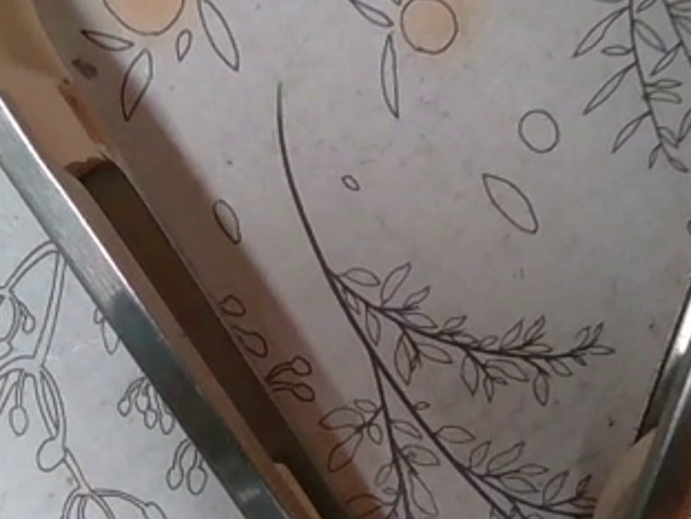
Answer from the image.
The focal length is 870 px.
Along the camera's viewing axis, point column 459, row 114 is one hundred twenty-nine millimetres out.
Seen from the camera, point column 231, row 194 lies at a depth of one hundred thirty-three millimetres.
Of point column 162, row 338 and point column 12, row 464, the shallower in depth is point column 162, row 338.
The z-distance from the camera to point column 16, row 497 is one hundred forty millimetres.
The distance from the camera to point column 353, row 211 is one hundred thirty-one millimetres.
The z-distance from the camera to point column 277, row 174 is one hundred thirty-two millimetres.
